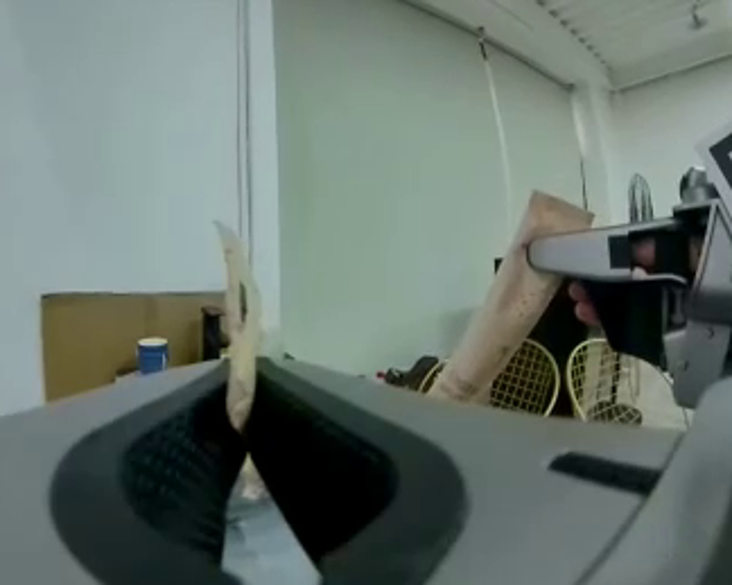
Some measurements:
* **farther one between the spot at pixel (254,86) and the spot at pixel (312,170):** The spot at pixel (312,170).
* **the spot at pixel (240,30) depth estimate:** 35.0 inches.
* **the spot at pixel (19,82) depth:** 18.9 inches.
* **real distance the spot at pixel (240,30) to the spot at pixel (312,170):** 23.9 inches.
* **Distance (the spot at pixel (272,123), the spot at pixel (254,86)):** 5.5 inches.
